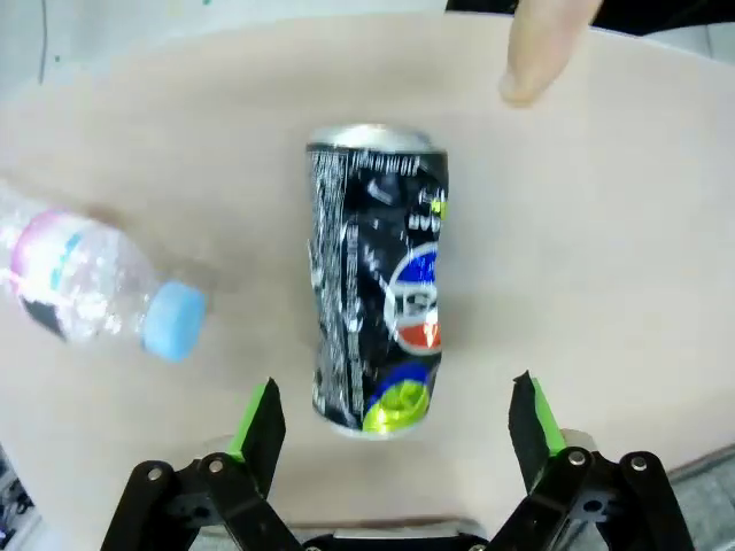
What distance separates the bottle @ (x=98, y=281) from the camera, in inches? Answer: 5.5 inches.
How far is the spot at (x=217, y=76) to the crushed dark can @ (x=379, y=288), in inches? Answer: 4.6 inches.
Tell me if the crushed dark can @ (x=379, y=288) is nearer to the camera than 9 inches. Answer: Yes.
Give me the depth of the spot at (x=708, y=349). (Unit: inches) Answer: 8.0 inches.
